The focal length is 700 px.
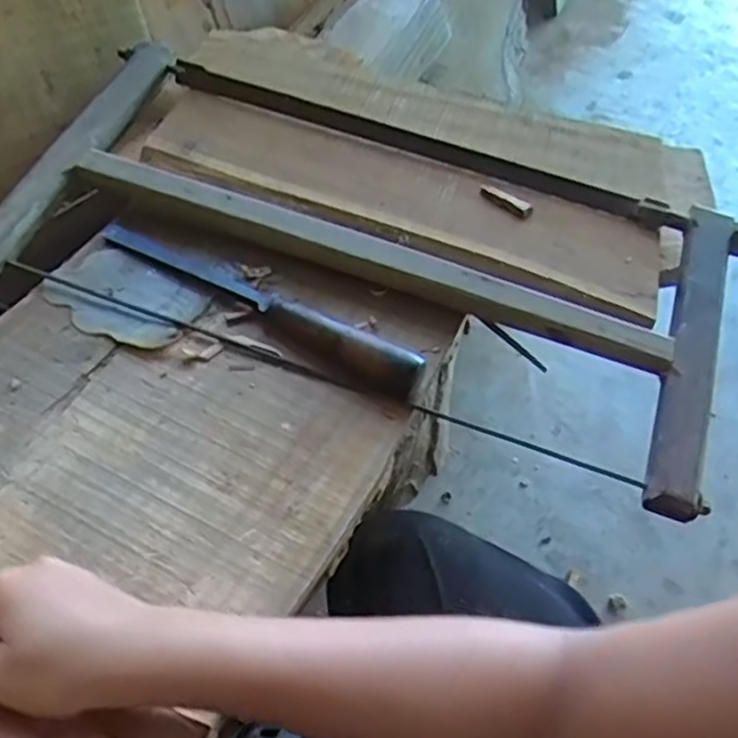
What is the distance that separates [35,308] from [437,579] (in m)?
0.37

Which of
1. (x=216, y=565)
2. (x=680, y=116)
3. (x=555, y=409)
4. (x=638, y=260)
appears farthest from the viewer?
(x=680, y=116)

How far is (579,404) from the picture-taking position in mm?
928

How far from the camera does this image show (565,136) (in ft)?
2.32

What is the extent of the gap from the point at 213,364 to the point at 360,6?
549mm

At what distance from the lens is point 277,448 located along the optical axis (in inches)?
19.65

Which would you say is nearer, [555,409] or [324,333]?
[324,333]

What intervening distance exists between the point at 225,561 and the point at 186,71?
47.3cm

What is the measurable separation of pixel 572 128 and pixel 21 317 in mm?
542

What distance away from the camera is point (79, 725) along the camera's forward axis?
1.127ft

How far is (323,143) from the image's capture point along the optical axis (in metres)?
0.65

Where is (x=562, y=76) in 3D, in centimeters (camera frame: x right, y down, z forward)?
(38.3, -57.9, 138.8)

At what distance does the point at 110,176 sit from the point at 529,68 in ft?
2.95

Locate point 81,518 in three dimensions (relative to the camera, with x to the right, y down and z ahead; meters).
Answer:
(-0.185, 0.096, 0.451)

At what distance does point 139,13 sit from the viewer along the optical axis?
0.72m

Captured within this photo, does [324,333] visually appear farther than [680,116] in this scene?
No

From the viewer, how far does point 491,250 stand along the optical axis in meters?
0.60

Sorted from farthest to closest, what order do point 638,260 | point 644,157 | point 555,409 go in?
1. point 555,409
2. point 644,157
3. point 638,260

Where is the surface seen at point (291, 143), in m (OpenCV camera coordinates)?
(-0.072, -0.207, 0.644)

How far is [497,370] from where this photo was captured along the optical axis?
3.160 ft

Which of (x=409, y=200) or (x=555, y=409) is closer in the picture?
(x=409, y=200)

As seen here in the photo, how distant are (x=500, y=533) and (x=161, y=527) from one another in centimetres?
47.4

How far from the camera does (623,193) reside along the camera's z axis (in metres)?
0.65
